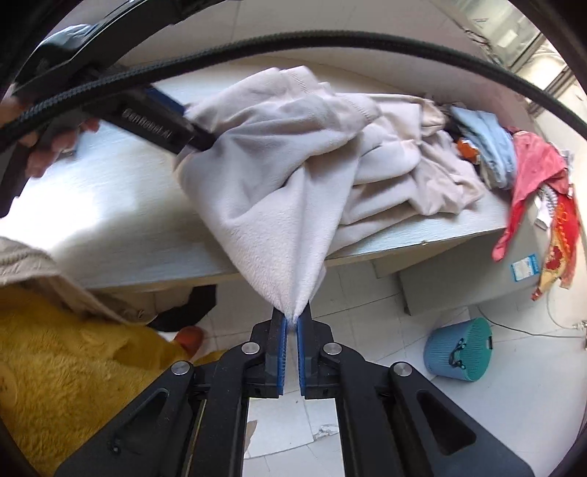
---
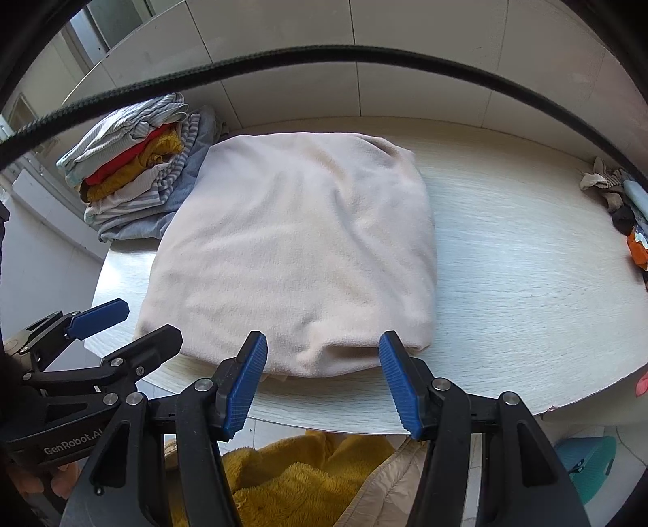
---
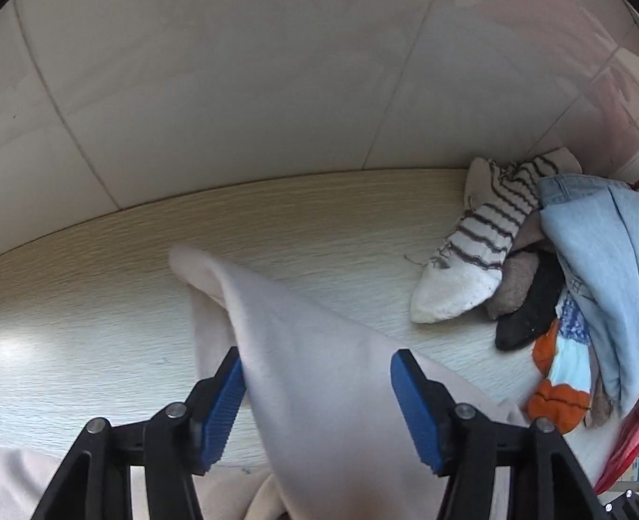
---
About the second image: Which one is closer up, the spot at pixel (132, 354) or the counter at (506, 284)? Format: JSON {"estimate": "spot at pixel (132, 354)"}
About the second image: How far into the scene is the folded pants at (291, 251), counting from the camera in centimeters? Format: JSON {"estimate_cm": 18.6}
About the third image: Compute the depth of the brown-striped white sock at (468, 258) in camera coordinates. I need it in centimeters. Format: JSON {"estimate_cm": 18.2}
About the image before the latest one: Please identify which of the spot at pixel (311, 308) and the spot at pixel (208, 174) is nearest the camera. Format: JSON {"estimate": "spot at pixel (311, 308)"}
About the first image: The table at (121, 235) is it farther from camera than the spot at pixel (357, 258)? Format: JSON {"estimate": false}
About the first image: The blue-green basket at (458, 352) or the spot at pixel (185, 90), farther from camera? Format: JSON {"estimate": "blue-green basket at (458, 352)"}
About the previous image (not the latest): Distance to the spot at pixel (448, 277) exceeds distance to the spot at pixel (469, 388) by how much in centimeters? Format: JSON {"estimate_cm": 4.3}
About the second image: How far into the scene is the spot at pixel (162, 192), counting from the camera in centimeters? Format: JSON {"estimate_cm": 23.9}
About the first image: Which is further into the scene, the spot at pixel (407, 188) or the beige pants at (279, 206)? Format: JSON {"estimate": "spot at pixel (407, 188)"}
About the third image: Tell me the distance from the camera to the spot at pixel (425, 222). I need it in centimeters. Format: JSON {"estimate_cm": 21.9}
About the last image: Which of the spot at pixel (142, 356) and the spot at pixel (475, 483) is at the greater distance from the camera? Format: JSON {"estimate": "spot at pixel (142, 356)"}
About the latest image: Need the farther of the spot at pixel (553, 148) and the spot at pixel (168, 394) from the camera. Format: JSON {"estimate": "spot at pixel (553, 148)"}
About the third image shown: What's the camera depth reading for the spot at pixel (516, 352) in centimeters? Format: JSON {"estimate_cm": 18.7}
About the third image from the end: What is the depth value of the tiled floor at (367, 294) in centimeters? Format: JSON {"estimate_cm": 102.0}
